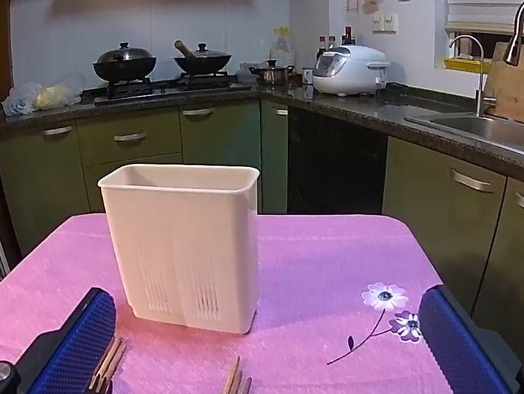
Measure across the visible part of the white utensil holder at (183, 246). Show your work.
Actual span ≈ 16.5 cm
Edge pixels: (177, 324), (179, 164)
Apparent span = √((179 − 177)² + (324 − 164)²) = 160 px
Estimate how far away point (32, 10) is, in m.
1.620
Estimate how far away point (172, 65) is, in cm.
205.8
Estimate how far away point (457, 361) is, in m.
0.081
